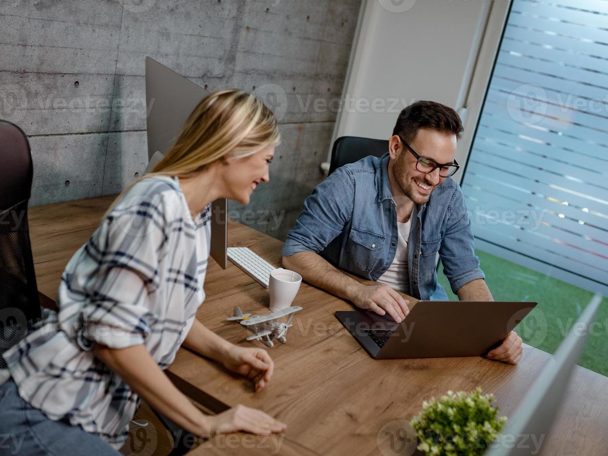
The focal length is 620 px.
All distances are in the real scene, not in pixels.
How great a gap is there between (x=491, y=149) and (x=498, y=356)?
212 cm

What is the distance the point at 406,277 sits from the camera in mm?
2251

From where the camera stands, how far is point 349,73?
12.1 ft

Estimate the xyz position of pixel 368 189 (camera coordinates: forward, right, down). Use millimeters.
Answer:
(2146, 222, -133)

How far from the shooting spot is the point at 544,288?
3.43 metres

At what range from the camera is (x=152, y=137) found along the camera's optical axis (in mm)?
2019

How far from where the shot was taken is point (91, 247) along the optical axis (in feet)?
3.84

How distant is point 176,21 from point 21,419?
70.2 inches

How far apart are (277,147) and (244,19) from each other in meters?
0.72

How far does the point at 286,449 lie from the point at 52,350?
469 mm

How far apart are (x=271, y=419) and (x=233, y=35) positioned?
203cm

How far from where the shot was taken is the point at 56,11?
79.3 inches

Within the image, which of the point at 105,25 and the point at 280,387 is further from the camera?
the point at 105,25

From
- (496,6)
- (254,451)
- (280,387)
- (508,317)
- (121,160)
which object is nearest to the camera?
(254,451)

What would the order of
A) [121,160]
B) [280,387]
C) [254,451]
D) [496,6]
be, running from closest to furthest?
[254,451] → [280,387] → [121,160] → [496,6]

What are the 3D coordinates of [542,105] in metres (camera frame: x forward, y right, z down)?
(3.31, 1.27, -0.65)

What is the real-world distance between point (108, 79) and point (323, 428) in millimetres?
1613

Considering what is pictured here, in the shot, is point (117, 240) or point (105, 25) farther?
point (105, 25)

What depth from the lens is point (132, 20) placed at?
2.27 metres

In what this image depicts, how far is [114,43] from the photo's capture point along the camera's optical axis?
224cm

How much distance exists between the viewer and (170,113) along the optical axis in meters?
1.81

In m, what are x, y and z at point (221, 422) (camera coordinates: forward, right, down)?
(1.12, -0.15, 0.35)

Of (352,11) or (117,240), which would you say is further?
(352,11)
